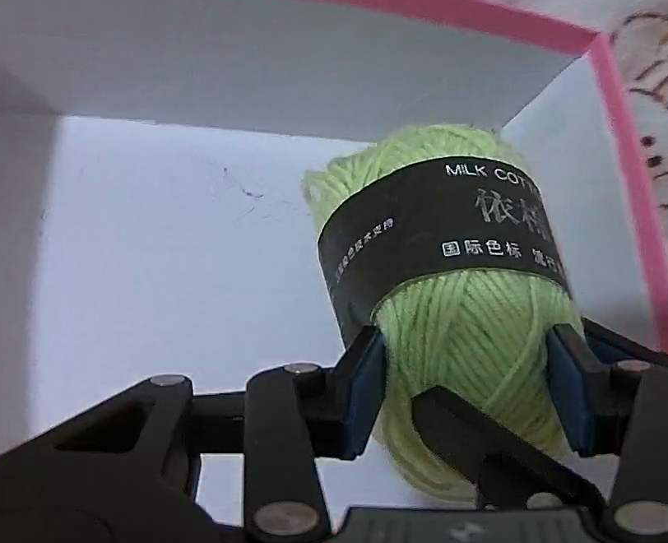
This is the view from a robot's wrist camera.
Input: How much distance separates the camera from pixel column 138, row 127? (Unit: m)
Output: Approximately 0.260 m
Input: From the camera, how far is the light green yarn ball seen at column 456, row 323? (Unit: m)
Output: Approximately 0.135 m
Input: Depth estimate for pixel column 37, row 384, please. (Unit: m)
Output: Approximately 0.219 m
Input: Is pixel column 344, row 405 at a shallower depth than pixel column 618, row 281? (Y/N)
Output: Y
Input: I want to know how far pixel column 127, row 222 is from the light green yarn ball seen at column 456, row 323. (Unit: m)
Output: Approximately 0.164 m
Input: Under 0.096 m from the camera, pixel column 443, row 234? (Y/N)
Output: N
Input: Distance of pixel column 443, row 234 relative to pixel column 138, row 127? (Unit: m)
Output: Approximately 0.175 m
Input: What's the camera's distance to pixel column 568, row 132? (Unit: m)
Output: Approximately 0.228 m
